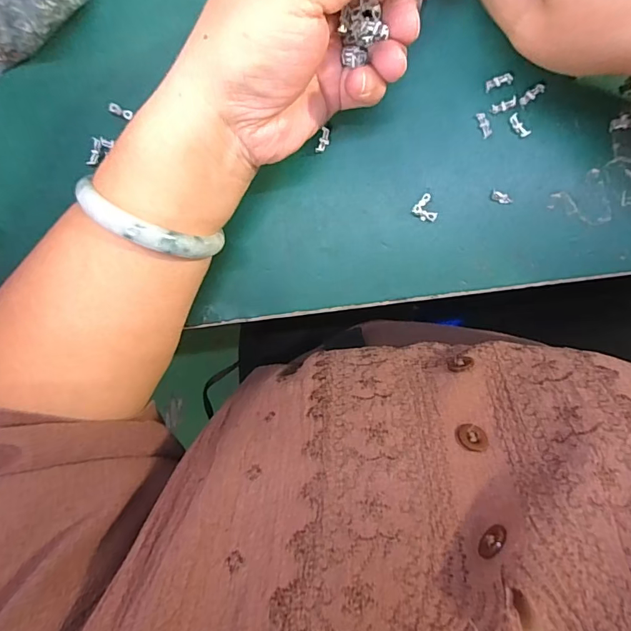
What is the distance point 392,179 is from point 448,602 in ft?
0.630

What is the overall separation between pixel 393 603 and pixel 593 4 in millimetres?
223

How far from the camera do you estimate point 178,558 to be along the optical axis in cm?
15.8

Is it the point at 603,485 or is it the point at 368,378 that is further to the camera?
the point at 368,378

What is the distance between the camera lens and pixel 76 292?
0.197 metres

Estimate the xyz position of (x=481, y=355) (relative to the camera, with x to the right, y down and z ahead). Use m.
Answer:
(0.083, 0.020, 0.223)

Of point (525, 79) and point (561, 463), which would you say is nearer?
point (561, 463)

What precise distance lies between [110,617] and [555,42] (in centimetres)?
26.9

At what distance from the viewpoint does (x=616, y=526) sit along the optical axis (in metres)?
0.157

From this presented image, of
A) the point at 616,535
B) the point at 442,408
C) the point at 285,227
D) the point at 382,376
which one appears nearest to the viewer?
the point at 616,535

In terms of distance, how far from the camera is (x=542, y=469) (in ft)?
0.572

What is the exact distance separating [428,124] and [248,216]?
0.108m

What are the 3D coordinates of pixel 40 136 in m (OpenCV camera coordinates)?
(-0.161, -0.105, 0.262)

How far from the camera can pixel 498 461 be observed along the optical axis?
0.609ft

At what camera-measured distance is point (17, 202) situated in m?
0.268

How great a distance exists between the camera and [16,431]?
189mm

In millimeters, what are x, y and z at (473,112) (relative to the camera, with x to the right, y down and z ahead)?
(82, -106, 233)

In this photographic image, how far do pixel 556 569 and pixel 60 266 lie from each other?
0.730ft

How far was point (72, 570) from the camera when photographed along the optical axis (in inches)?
6.66

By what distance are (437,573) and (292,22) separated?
20.0 centimetres

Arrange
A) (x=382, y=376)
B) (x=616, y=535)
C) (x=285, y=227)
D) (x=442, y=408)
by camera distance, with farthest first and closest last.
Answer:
(x=285, y=227), (x=382, y=376), (x=442, y=408), (x=616, y=535)

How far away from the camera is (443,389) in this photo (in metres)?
0.204
